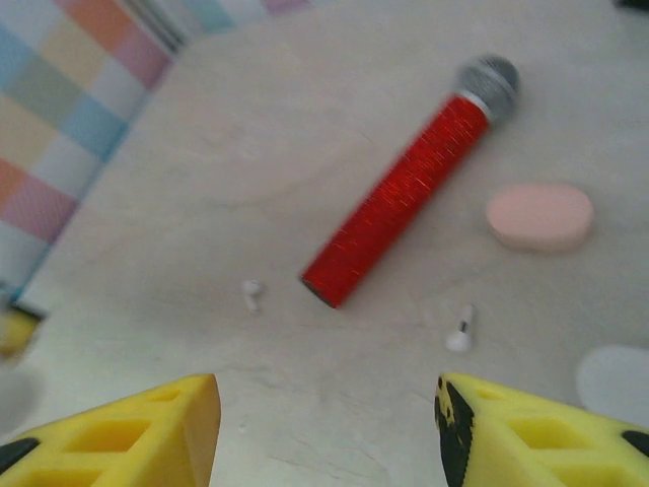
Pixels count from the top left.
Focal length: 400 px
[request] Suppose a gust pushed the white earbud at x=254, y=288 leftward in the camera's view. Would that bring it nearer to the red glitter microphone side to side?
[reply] no
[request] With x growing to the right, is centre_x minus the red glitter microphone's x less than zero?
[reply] yes
